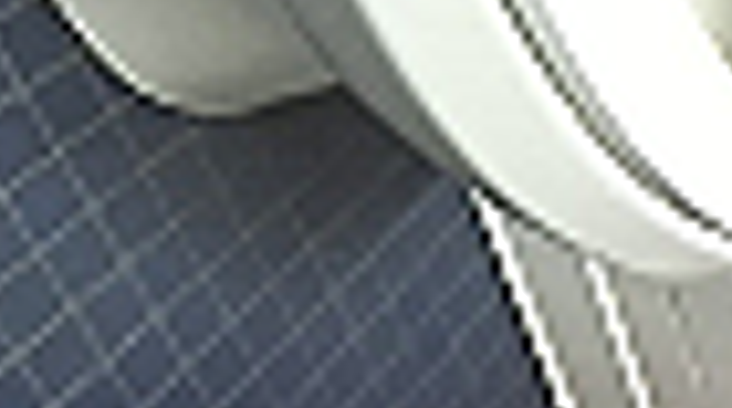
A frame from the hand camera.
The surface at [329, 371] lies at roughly 84.6 centimeters from the camera.
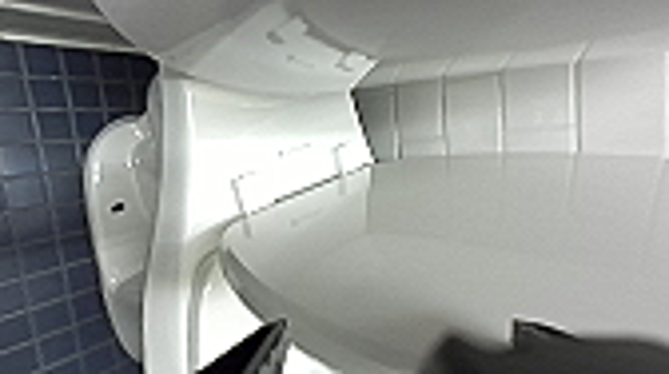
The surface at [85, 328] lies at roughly 60.9 centimeters from the camera.
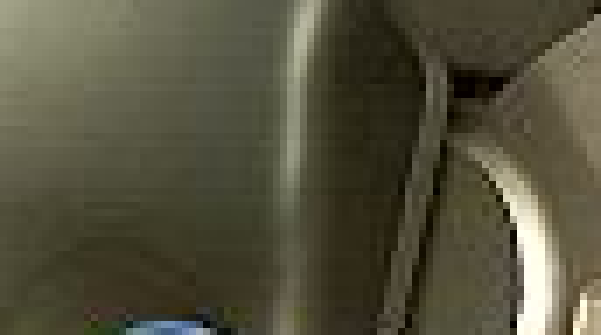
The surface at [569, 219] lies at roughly 20.9 centimeters from the camera.
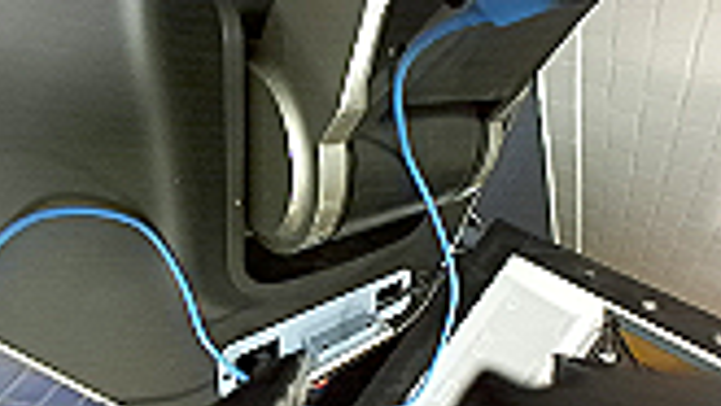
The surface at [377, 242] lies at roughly 36.0 centimeters from the camera.
